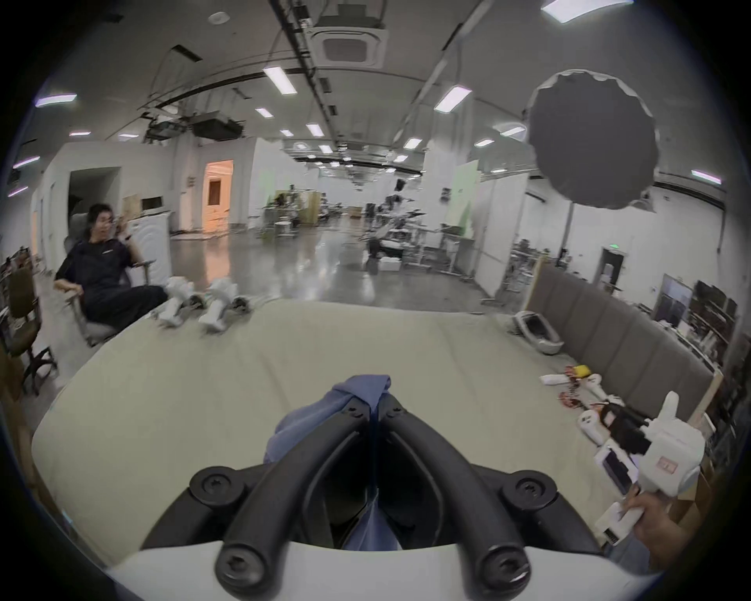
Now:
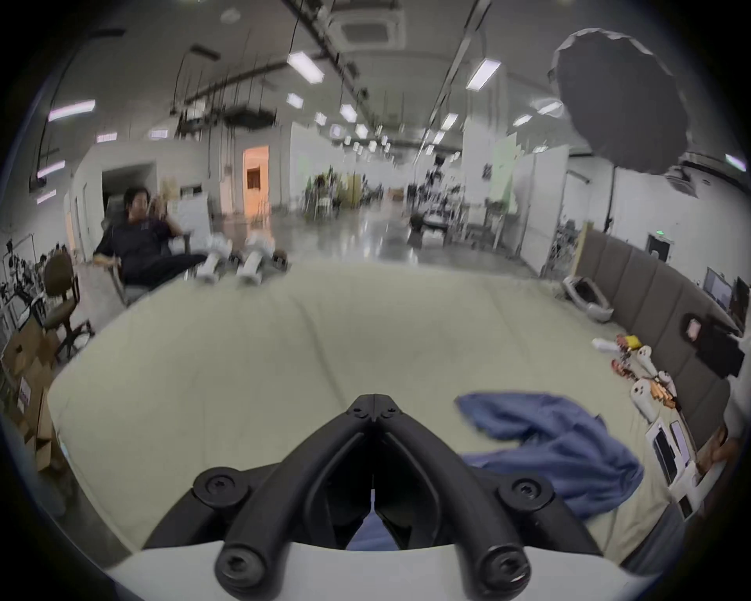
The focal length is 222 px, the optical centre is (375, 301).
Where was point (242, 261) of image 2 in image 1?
[204, 306]
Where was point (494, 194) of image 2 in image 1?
[451, 219]
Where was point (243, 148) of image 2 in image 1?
[208, 160]
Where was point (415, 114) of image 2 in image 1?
[380, 133]
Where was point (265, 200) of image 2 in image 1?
[224, 217]
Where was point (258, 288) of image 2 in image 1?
[221, 337]
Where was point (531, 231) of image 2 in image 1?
[486, 255]
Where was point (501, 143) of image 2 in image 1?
[462, 168]
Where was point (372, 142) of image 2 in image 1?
[335, 161]
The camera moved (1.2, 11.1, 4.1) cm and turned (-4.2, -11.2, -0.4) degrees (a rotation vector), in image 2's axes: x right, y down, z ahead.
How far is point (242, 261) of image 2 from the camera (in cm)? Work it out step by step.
Match in image 1: (204, 306)
Lens distortion: too large to triangulate
Depth ≈ 85.6 cm
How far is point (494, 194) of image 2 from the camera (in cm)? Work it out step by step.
Match in image 1: (451, 219)
Lens distortion: too large to triangulate
Depth ≈ 342.4 cm
